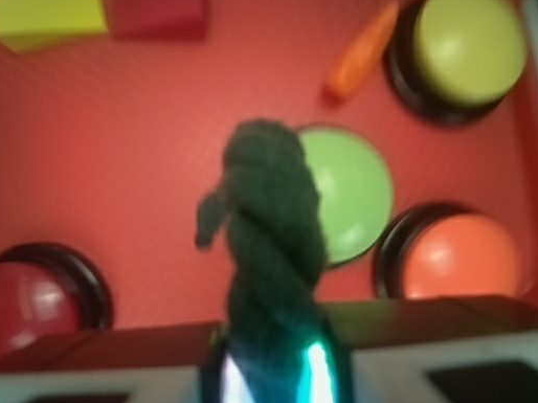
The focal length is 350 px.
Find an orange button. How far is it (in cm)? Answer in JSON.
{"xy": [463, 255], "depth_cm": 19.1}
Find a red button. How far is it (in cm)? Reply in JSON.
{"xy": [21, 304], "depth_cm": 17.9}
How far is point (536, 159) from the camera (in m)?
0.223
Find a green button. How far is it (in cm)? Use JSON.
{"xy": [352, 192], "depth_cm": 18.2}
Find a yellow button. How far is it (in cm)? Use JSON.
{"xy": [469, 39], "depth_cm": 18.8}
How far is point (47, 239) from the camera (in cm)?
20.8
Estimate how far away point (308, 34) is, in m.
0.214
